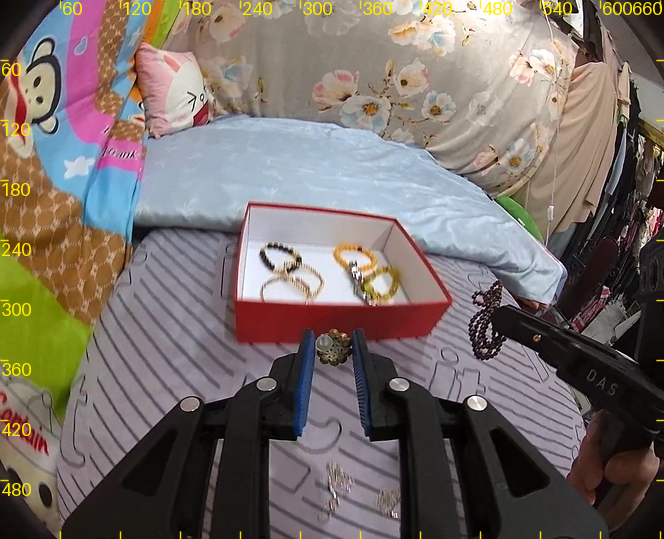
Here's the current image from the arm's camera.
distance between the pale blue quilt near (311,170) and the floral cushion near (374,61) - 0.69 meters
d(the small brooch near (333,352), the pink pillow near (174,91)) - 0.89 meters
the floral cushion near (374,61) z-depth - 0.78 meters
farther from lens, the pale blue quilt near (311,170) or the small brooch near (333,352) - the pale blue quilt
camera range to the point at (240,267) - 0.24 meters
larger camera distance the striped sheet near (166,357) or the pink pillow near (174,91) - the pink pillow
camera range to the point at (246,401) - 0.07 meters
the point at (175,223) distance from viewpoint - 0.33 meters
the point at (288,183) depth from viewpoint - 0.47 meters
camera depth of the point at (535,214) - 1.06 meters
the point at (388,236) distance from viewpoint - 0.41 meters
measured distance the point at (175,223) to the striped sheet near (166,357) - 0.22 meters
